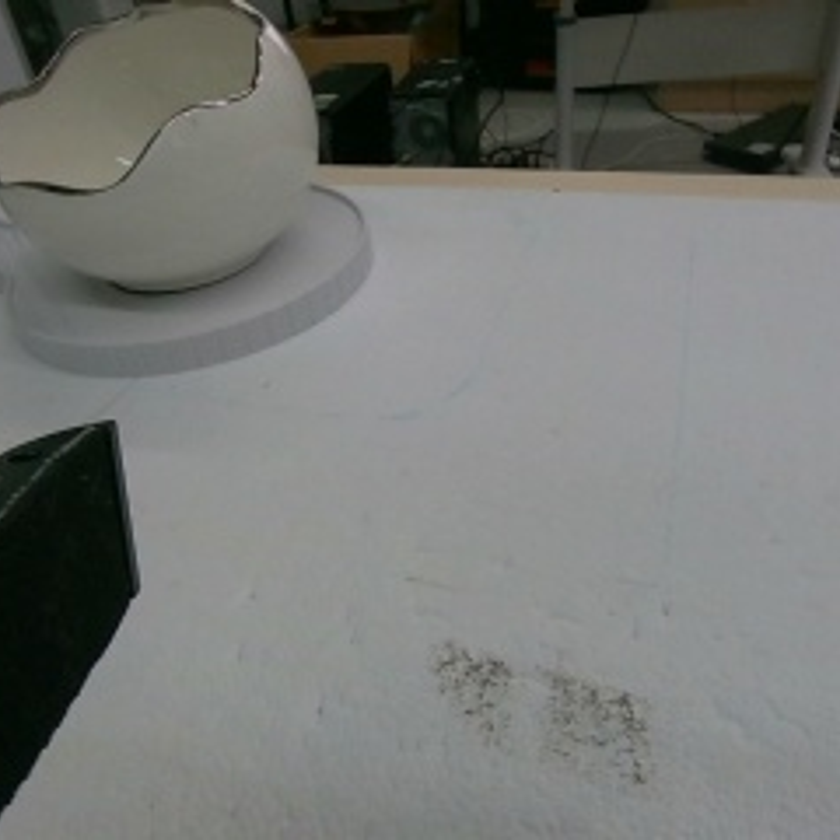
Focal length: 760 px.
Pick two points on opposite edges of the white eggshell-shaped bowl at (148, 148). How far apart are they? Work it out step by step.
Real size ≈ 12.5 cm
Opposite edges: (39, 247), (287, 48)
Size in pixels = √((287 − 39)² + (247 − 48)²) = 318 px
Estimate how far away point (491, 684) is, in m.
0.179
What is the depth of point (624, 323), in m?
0.293
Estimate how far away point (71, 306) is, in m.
0.325
